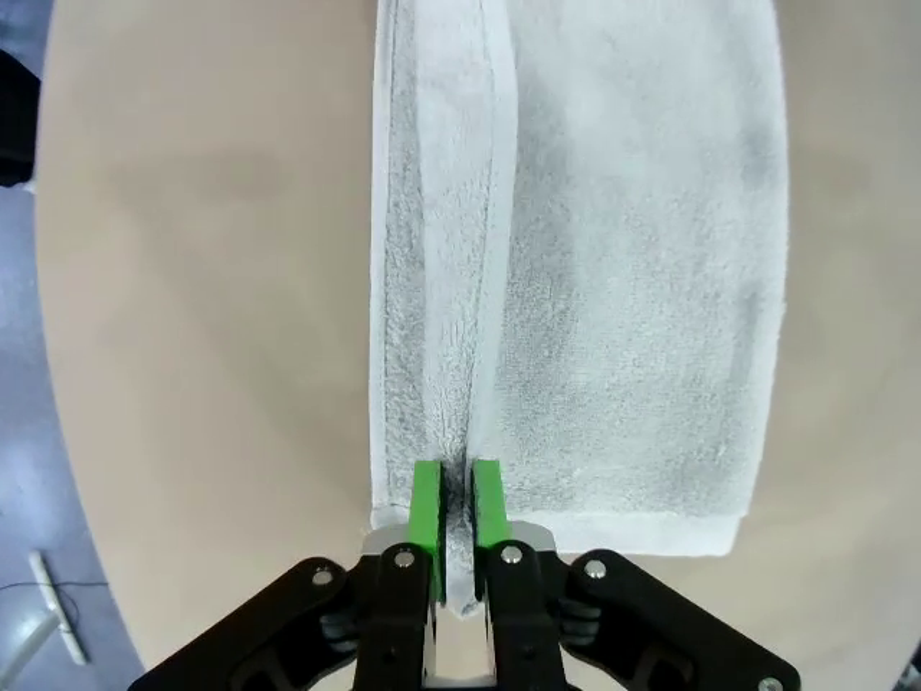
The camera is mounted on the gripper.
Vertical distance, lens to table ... 20 cm
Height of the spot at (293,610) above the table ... 11 cm
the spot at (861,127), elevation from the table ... 0 cm
